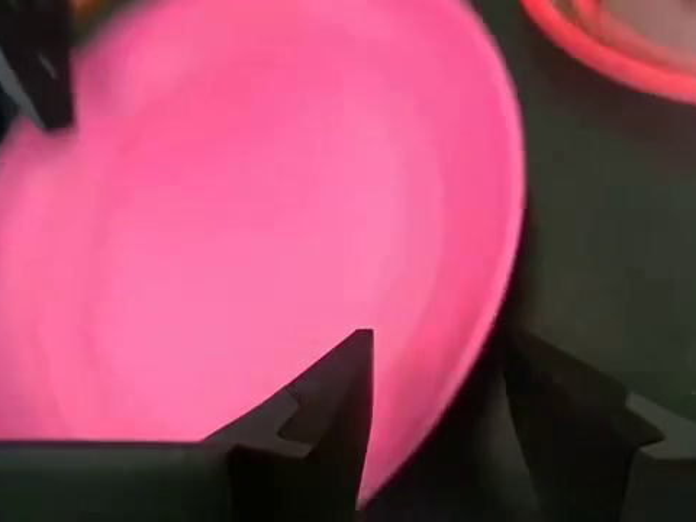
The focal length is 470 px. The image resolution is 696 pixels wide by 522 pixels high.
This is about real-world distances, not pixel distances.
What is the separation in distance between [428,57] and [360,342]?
0.284ft

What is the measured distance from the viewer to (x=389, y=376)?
11.8 cm

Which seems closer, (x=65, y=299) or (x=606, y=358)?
(x=606, y=358)

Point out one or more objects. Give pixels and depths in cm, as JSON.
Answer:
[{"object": "plate", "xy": [218, 234], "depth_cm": 15.7}]

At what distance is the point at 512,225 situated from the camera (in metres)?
0.102

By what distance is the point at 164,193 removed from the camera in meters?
0.171

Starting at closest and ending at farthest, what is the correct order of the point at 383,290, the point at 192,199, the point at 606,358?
the point at 606,358, the point at 383,290, the point at 192,199

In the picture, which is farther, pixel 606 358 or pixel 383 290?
pixel 383 290

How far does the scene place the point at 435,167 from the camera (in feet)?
0.423

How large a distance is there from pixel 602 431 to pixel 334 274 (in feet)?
0.284

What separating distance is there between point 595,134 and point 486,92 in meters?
0.035

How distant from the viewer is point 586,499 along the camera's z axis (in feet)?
0.215

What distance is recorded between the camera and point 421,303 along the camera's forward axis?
4.75 inches

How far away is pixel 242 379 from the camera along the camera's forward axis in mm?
136

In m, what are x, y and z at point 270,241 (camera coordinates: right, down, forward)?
(-0.024, -0.006, 0.149)

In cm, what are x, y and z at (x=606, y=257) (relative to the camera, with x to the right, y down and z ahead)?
(6.6, -0.1, 11.3)

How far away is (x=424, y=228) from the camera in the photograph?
0.417 feet

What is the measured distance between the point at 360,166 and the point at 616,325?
0.275 feet
